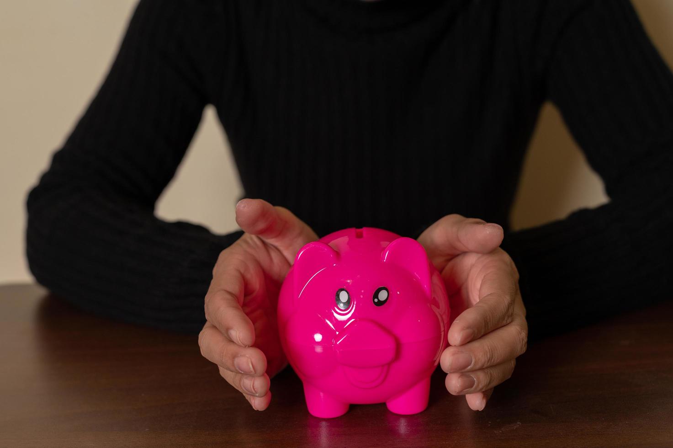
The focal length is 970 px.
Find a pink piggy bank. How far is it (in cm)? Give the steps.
Position in the image: (362, 321)
Opposite edges: (357, 228), (368, 402)
Apparent size = √((368 - 357)² + (402 - 228)²) = 174 px
True size ≈ 10.5 cm
Distance = focal length × true size / apparent size = 970 × 10.5 / 174 = 58.5 cm
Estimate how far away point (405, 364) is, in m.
0.58
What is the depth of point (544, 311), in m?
0.73
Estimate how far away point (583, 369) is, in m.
0.67
